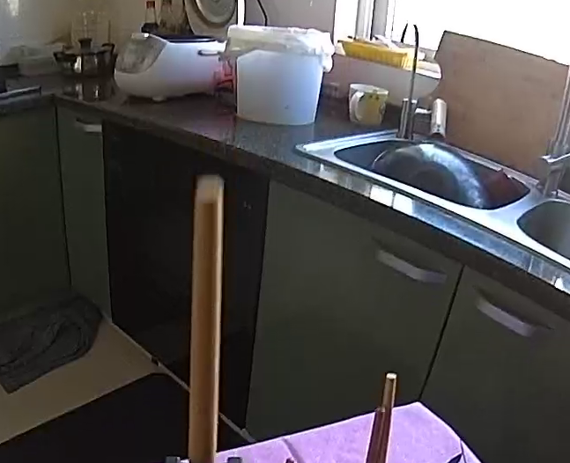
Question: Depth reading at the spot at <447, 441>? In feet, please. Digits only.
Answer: 1.6

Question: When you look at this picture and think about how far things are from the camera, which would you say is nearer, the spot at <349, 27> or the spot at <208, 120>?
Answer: spot at <208, 120>

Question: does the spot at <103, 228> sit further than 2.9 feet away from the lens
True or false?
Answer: True

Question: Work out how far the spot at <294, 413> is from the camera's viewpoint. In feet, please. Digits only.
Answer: 3.7

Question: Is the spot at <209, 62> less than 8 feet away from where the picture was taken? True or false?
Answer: True

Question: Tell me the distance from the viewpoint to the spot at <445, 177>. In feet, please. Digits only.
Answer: 3.3

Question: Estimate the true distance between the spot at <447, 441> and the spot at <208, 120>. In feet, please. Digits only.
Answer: 3.0

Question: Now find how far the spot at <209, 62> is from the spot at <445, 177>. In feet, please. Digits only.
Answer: 2.3

